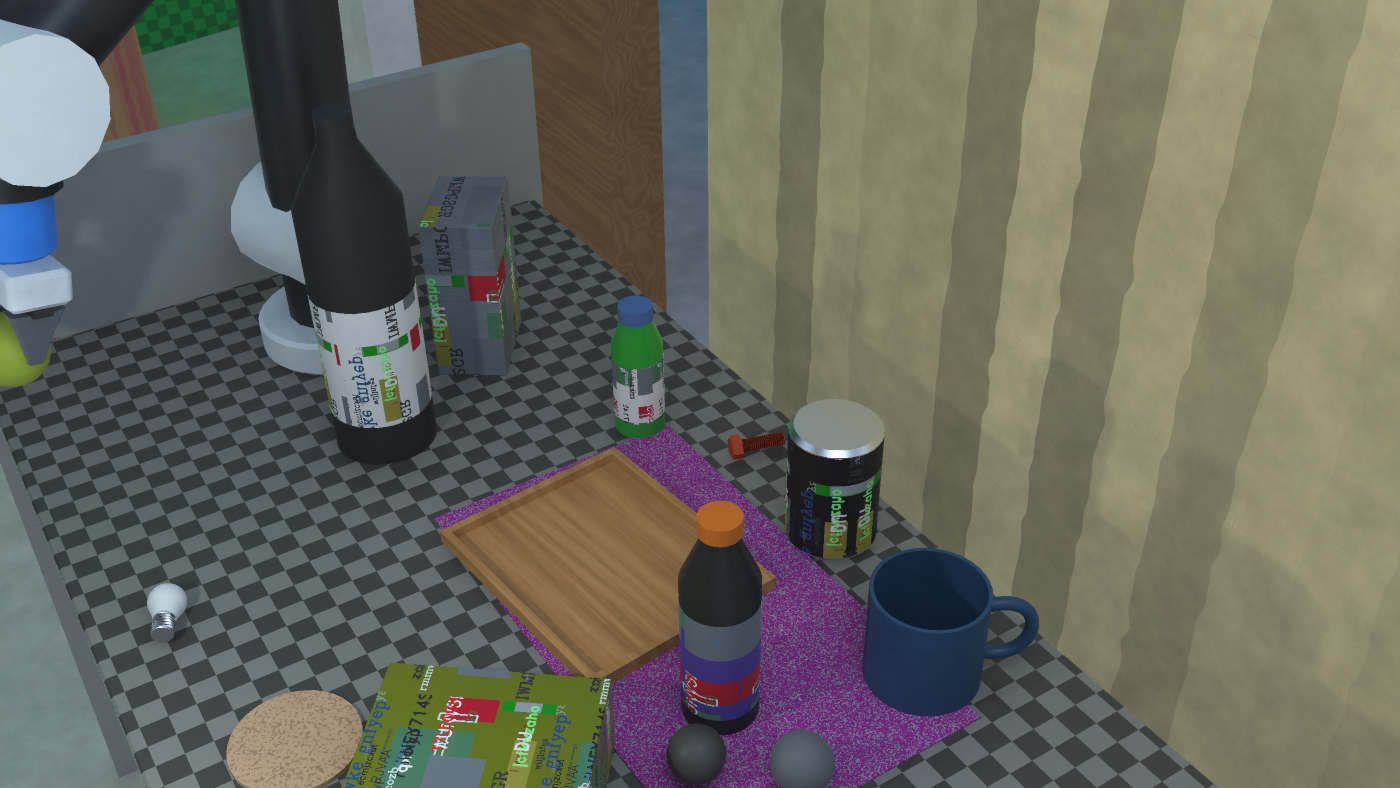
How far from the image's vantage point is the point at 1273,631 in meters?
1.210

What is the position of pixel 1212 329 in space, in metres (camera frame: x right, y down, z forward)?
(0.416, -0.052, 1.159)

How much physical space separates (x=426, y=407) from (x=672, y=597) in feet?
0.978

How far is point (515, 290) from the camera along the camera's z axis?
4.550 feet

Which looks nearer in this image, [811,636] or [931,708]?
[931,708]

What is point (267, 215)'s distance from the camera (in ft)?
4.244

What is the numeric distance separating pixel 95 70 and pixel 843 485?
62.3 cm

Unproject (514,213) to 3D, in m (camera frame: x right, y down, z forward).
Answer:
(-0.208, -0.203, 1.604)

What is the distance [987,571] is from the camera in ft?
5.065

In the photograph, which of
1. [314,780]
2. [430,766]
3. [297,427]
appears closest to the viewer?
[430,766]

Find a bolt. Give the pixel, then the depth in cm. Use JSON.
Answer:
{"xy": [753, 443], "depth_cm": 123.9}

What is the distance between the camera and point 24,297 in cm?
105.2

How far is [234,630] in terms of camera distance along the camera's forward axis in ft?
3.536

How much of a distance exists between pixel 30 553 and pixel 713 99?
3.885ft

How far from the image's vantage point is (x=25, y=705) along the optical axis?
181.4cm

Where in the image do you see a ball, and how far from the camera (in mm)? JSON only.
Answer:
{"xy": [802, 760], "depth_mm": 922}

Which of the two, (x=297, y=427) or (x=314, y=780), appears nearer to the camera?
(x=314, y=780)

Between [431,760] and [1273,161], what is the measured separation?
0.732 metres

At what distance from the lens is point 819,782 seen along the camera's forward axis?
0.925 m
